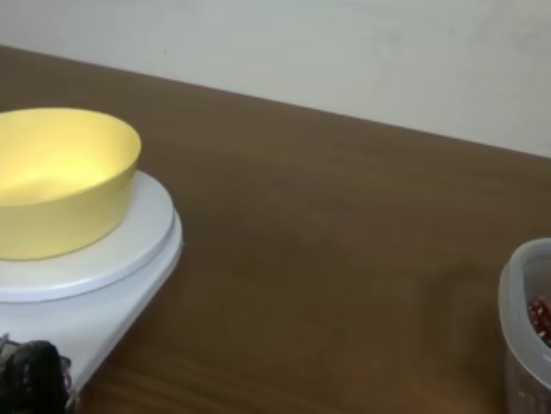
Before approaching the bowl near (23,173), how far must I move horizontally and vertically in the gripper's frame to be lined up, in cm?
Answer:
Left: 21.0 cm; down: 8.3 cm
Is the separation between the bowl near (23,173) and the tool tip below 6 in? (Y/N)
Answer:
N
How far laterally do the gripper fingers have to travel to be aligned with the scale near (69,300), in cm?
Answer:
Left: 14.8 cm
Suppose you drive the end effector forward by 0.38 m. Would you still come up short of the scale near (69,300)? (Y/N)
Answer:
N
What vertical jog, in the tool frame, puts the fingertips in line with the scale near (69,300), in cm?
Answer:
Down: 12.0 cm
